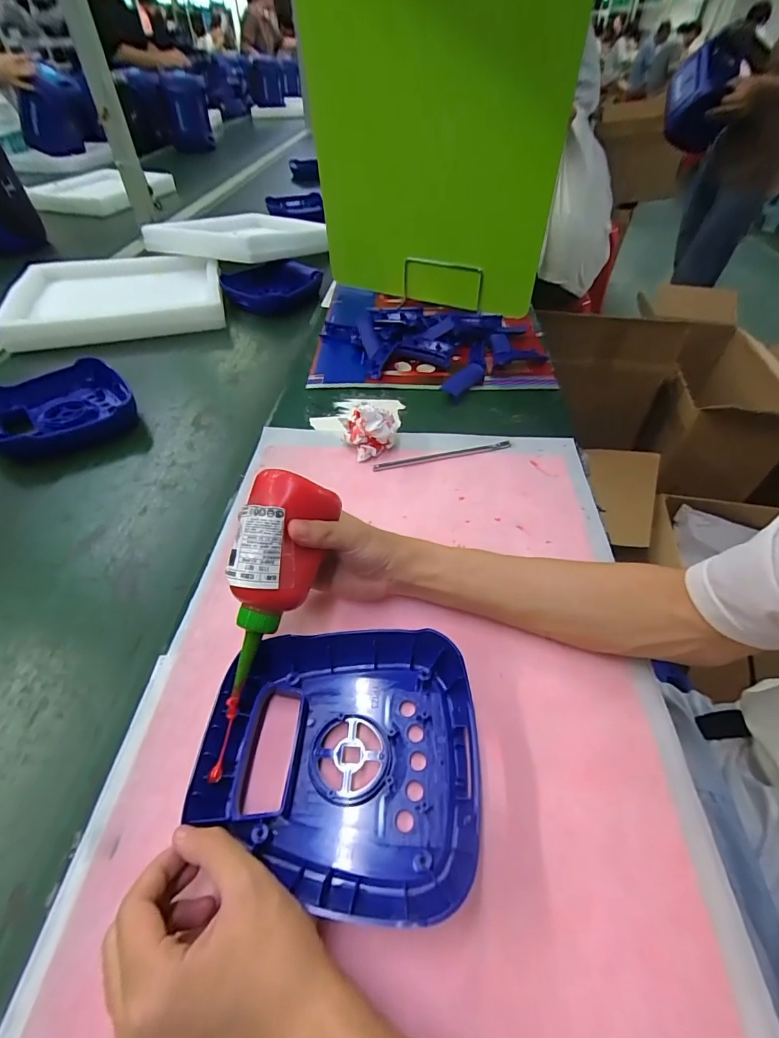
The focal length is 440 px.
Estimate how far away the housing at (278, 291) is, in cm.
86.4
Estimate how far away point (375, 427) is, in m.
0.506
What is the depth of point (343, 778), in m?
0.281
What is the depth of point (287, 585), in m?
0.291
